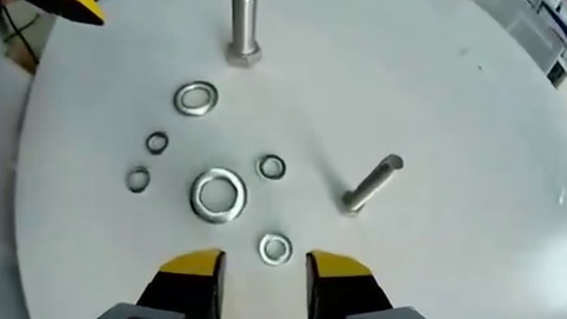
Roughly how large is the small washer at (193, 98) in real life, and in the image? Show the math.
True span ≈ 3.4 cm
Edges: (174, 98), (217, 98)
Span in the image = 217 - 174 = 43 px
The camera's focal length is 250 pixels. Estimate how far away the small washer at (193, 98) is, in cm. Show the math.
Distance from the camera = focal length · true span / span in the image = 250 · 3.4 / 43 = 19.8 cm
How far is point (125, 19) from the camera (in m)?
0.261
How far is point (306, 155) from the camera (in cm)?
16.4
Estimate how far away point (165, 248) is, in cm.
12.9
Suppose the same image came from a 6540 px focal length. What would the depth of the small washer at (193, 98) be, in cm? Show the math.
Distance from the camera = focal length · true span / span in the image = 6540 · 3.4 / 43 = 517.1 cm
